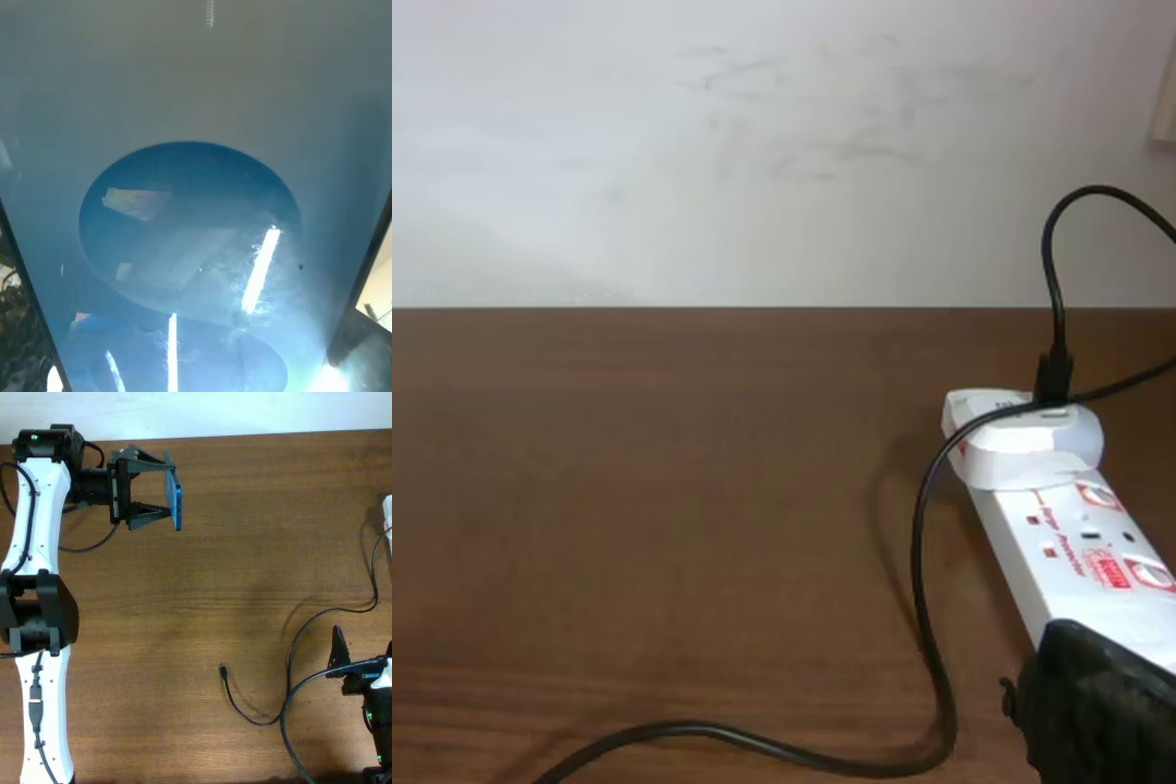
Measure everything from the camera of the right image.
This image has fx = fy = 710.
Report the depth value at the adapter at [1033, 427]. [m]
Roughly 0.364 metres from the viewpoint.
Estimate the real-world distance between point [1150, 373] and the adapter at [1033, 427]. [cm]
21.0 centimetres
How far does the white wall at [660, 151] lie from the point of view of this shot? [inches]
Roughly 21.9 inches.
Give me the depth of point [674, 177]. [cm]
Approximately 56.8 centimetres.
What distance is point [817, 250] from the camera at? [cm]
It's about 60.9 centimetres away.
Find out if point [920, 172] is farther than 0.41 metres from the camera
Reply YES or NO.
YES
